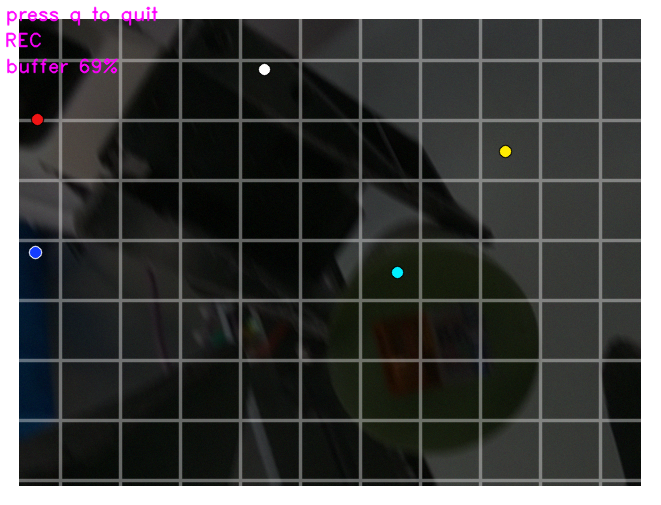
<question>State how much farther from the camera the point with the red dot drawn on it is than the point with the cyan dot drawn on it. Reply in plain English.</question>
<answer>Compared with the point with the cyan dot drawn on it, the point with the red dot drawn on it is farther from the lens by 92 mm.</answer>
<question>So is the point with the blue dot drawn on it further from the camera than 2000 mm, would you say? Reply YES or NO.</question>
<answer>NO</answer>
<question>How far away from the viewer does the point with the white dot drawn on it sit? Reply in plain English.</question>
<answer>The point with the white dot drawn on it lies at roughly 224 mm from the camera.</answer>
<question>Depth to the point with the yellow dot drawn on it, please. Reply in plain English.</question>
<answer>In this image, the depth of the point with the yellow dot drawn on it is roughly 570 mm.</answer>
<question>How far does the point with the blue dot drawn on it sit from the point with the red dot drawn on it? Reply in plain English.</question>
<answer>A straight line from the point with the red dot drawn on it to the point with the blue dot drawn on it would be 737 mm long.</answer>
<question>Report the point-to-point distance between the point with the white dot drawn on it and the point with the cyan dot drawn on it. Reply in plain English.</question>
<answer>The distance from the point with the white dot drawn on it to the point with the cyan dot drawn on it is 115 mm.</answer>
